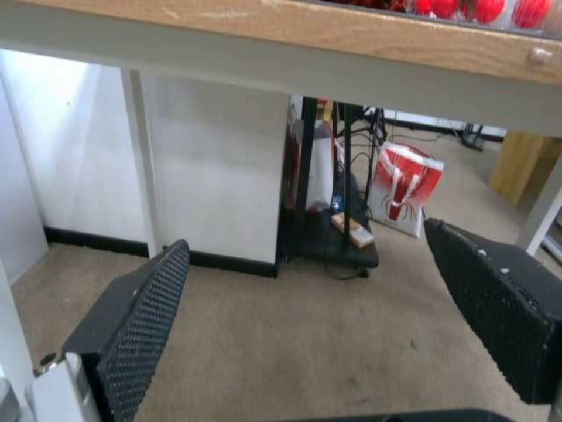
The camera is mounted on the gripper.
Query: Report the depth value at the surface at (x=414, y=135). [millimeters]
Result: About 2701 mm.
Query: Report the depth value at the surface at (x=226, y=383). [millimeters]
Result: About 769 mm.
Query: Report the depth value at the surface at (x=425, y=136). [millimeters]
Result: About 2715 mm.
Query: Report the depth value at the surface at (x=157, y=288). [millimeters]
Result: About 88 mm.
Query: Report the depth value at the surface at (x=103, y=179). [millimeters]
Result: About 977 mm.
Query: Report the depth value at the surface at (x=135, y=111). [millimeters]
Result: About 769 mm.
